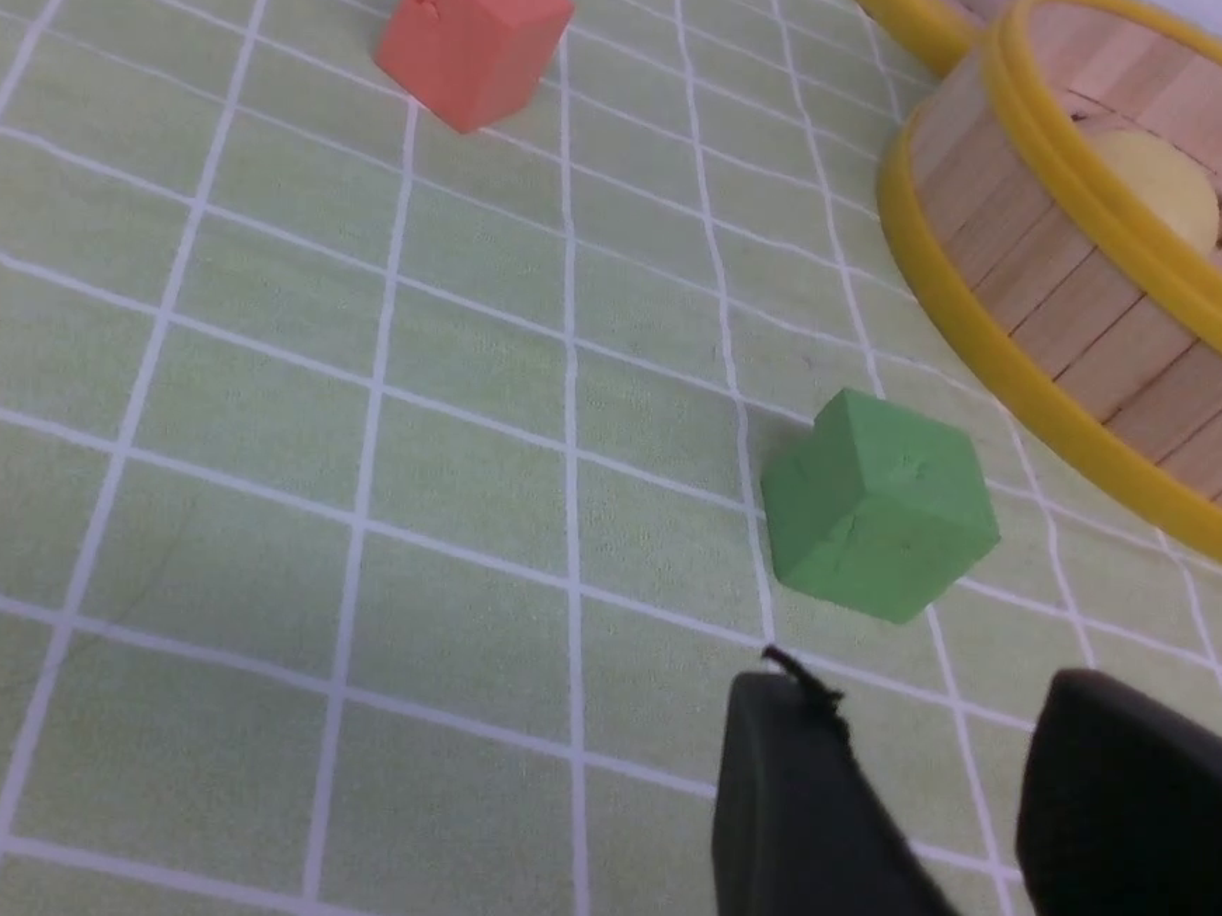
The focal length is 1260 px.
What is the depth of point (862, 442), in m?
0.283
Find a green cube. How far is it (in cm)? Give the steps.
Position in the image: (876, 507)
Edges: (765, 466), (988, 552)
Apparent size = sqrt((988 - 765)**2 + (552 - 466)**2) = 239 px
Physical size ~ 5.4 cm
Distance = focal length * physical size / apparent size = 1260 * 5.4 / 239 = 28.5 cm
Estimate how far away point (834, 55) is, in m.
0.513
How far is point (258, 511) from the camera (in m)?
0.246
